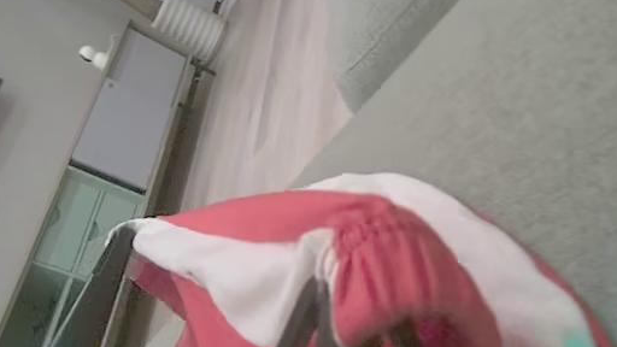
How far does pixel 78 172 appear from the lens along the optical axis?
2432 millimetres

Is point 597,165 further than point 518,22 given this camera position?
No

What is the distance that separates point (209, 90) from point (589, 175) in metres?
3.114

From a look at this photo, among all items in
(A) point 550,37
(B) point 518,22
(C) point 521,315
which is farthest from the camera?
(B) point 518,22

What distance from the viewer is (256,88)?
228.9cm

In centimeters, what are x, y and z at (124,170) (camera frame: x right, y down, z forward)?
(-76.7, -0.7, 255.0)

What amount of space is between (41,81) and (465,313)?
3207 millimetres

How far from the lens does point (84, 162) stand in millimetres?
2470

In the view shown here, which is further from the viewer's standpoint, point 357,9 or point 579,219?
point 357,9

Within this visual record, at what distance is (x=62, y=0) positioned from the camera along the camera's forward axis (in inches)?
131.39

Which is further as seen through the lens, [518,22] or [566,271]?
[518,22]

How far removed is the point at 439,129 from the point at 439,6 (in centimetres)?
23.2

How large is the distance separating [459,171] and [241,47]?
2.760m

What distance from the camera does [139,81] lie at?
2.881 m

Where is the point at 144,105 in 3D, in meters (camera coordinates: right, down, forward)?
(-0.748, -0.304, 2.810)

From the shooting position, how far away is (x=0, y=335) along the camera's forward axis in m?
2.045

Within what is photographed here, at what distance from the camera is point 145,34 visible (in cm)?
310.1

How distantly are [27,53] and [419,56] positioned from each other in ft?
10.240

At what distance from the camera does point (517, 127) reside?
7.40 inches

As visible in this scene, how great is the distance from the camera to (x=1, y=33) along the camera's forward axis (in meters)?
3.025

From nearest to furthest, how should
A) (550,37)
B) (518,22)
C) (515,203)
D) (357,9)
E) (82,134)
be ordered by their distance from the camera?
1. (515,203)
2. (550,37)
3. (518,22)
4. (357,9)
5. (82,134)

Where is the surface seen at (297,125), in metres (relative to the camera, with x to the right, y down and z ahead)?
(-0.030, -0.129, 1.679)

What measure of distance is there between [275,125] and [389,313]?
1780mm
